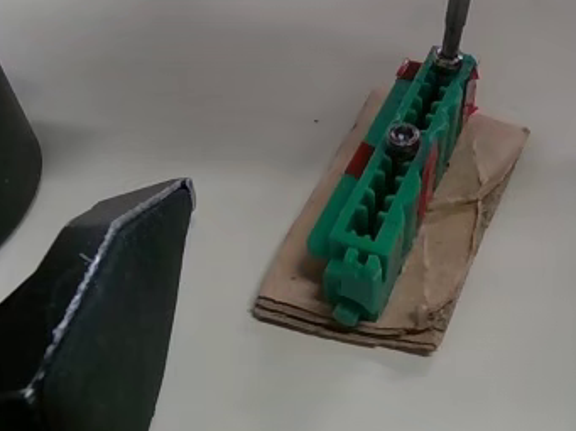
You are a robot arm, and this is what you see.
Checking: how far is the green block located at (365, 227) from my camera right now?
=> 9.5 centimeters.
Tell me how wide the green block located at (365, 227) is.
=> 1.3 centimeters.
